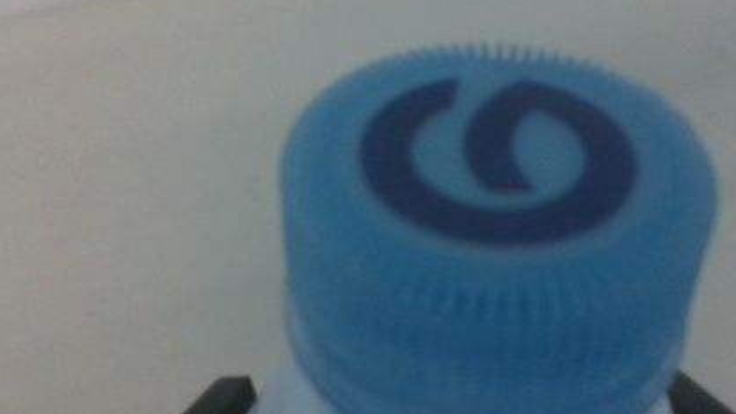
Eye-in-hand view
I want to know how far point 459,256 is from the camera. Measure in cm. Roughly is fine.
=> 36cm
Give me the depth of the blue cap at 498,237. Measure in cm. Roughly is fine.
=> 36cm
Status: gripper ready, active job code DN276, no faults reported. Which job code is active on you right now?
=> DN276
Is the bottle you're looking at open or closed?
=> It is closed, with its cap on.
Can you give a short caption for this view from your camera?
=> A blurry close-up of a blue bottle cap with a dark blue logo against a pale grey background.
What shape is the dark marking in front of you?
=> It is a curling, spiral-like swirl.
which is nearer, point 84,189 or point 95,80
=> point 84,189
